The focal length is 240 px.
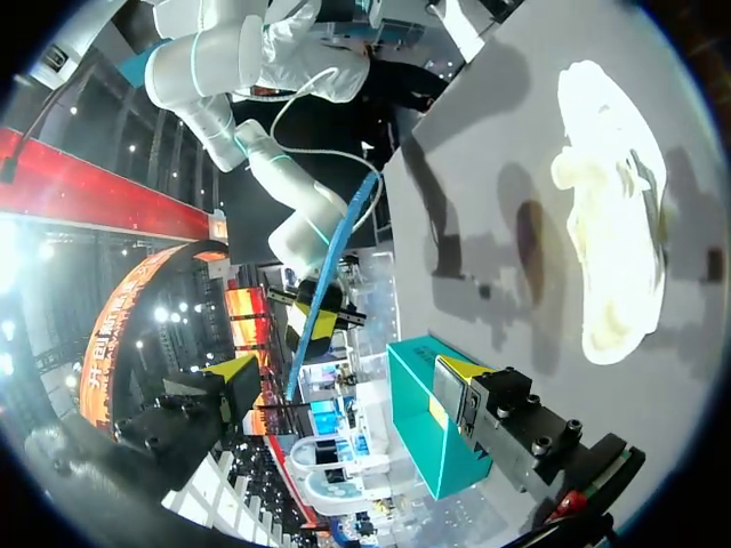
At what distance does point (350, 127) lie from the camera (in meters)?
2.118

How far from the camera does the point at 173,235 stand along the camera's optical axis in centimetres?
411.5

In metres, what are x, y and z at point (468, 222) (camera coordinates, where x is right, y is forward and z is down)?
(0.231, 0.450, -0.102)

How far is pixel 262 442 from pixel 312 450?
220.0cm

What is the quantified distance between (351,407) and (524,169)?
680.9 cm

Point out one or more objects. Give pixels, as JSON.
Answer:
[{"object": "white sneaker", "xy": [617, 217]}]

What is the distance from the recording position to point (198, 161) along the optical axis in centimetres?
561.5

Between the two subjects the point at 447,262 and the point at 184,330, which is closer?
the point at 447,262

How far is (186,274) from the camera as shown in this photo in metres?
5.191

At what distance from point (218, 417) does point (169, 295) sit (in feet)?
20.351

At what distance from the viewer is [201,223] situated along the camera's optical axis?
5235 mm

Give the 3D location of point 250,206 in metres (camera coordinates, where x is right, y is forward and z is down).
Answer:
(-0.963, 2.016, -0.604)

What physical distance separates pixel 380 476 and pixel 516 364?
21.181 ft

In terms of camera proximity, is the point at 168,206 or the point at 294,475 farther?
the point at 294,475

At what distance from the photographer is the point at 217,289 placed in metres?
6.638

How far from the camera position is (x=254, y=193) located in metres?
2.015

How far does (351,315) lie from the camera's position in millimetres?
333
